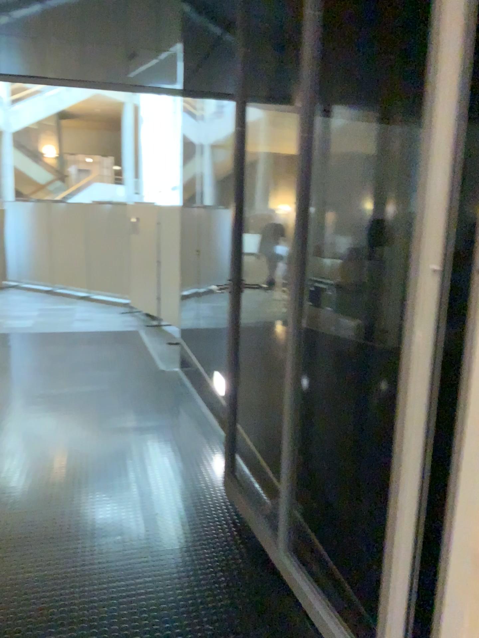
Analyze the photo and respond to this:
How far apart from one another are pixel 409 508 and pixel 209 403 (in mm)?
2653

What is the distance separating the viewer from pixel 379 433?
5.51ft

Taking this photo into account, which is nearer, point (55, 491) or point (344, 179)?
point (344, 179)

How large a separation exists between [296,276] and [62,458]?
84.1 inches

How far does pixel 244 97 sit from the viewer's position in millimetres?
2324

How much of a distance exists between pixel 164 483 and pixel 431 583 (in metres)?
1.73

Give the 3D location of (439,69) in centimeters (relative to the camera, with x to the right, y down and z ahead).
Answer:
(44, -55, 118)

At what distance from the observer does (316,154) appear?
5.56 feet

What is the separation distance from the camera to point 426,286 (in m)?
1.27

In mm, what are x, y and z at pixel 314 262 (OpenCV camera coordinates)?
(243, -182, 1758)

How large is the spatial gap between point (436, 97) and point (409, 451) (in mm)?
842

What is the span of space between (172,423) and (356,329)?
7.91ft

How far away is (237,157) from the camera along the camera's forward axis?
2438mm

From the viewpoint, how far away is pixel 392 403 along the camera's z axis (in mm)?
1561

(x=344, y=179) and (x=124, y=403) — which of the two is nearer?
(x=344, y=179)

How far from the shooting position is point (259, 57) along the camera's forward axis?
2.27 m

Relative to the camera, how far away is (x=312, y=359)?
179cm

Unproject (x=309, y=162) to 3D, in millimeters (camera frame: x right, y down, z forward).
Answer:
(220, -497, 1712)

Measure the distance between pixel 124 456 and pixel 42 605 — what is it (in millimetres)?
1355

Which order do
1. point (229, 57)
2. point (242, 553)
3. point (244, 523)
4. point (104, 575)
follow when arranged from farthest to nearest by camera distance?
point (229, 57) → point (244, 523) → point (242, 553) → point (104, 575)

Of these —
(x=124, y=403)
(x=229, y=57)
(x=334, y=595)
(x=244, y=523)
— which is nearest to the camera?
(x=334, y=595)

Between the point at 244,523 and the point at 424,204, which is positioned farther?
the point at 244,523

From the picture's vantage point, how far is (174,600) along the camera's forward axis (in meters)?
1.98
